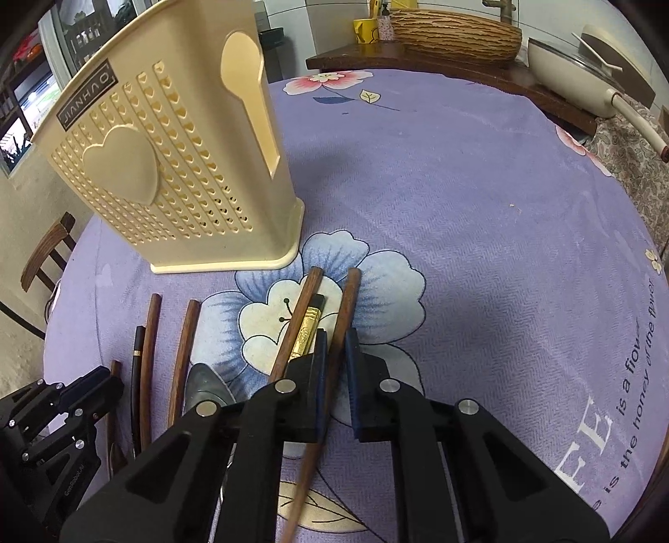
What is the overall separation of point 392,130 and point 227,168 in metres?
0.198

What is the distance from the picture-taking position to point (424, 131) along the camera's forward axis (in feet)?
0.734

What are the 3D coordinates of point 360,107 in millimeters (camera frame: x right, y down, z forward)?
(33, -202, 274)

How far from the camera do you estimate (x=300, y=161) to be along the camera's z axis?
0.727 feet

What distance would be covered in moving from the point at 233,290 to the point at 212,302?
1.7 cm

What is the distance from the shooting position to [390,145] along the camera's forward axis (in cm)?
21.6

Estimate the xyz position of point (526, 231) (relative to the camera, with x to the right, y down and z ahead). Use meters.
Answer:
(0.134, -0.027, 0.142)

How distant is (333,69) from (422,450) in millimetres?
806

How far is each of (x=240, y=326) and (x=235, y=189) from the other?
0.260 feet

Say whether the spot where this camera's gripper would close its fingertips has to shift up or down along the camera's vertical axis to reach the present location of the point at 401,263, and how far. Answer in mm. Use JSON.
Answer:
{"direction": "up", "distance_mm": 40}

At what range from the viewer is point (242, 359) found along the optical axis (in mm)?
131

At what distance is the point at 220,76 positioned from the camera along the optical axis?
6.5cm

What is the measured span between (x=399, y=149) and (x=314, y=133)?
0.316 ft

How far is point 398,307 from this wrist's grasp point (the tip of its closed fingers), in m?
0.037

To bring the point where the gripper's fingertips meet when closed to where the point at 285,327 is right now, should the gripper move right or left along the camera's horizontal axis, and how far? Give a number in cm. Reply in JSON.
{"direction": "left", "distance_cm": 2.8}

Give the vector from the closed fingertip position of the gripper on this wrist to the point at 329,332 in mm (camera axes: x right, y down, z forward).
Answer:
(-4, -3, 4)

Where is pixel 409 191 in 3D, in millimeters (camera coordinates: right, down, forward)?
(55, -58, 178)

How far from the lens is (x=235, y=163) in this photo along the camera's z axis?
96 millimetres

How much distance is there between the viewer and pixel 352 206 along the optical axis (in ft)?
0.589

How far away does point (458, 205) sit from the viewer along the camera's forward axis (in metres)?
0.164

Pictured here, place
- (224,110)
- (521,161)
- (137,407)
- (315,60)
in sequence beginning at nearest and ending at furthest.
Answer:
(224,110) → (137,407) → (521,161) → (315,60)

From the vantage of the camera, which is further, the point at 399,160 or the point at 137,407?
the point at 399,160

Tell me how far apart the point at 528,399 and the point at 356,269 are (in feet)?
0.402

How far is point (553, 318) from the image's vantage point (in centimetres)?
10.8

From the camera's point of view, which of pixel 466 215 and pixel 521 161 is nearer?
pixel 466 215

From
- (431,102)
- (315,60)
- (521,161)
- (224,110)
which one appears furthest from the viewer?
(315,60)

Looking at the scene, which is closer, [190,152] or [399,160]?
[190,152]
